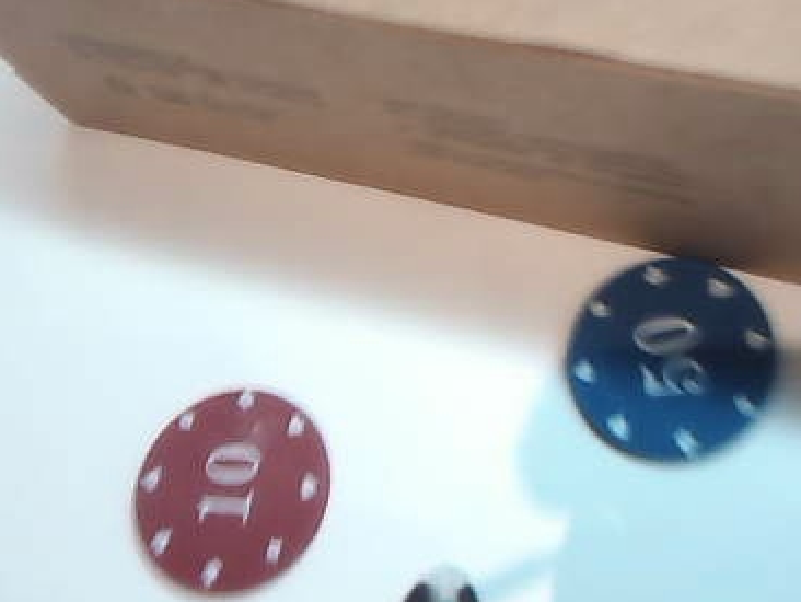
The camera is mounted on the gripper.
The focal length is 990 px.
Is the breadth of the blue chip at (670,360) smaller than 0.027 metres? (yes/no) No.
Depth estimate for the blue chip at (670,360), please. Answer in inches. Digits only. 7.2
